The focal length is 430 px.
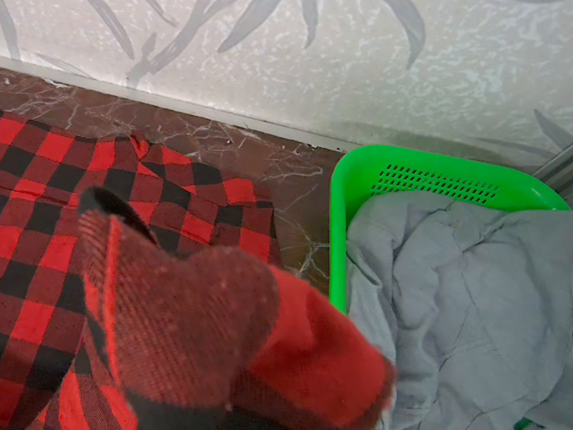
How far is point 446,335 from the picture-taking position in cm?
54.2

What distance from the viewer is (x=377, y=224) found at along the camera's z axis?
1.809 ft

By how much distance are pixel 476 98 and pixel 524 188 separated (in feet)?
0.382

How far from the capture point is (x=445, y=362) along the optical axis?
0.541m

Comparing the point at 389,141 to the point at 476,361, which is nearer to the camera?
the point at 476,361

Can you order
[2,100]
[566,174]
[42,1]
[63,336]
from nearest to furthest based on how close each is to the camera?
1. [63,336]
2. [42,1]
3. [2,100]
4. [566,174]

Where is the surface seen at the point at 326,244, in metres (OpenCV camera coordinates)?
(0.043, 0.034, 0.589)

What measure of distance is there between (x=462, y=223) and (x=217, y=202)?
288 millimetres

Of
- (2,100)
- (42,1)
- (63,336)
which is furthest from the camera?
(2,100)

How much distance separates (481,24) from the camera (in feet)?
1.711

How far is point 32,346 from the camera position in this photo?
429 mm

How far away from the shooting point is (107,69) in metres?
0.613

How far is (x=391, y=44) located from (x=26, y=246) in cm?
50.4

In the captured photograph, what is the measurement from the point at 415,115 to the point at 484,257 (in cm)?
19.8

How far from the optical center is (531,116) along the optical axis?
0.625m

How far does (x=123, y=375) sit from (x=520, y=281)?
0.539 metres

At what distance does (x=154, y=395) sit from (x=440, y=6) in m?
0.528

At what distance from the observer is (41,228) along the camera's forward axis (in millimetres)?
487

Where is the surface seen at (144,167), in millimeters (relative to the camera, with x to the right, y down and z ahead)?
(-192, -59, 545)

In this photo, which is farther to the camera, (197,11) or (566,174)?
(566,174)

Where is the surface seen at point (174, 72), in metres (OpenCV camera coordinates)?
(-0.169, -0.201, 0.611)

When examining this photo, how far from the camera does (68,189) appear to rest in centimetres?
52.1
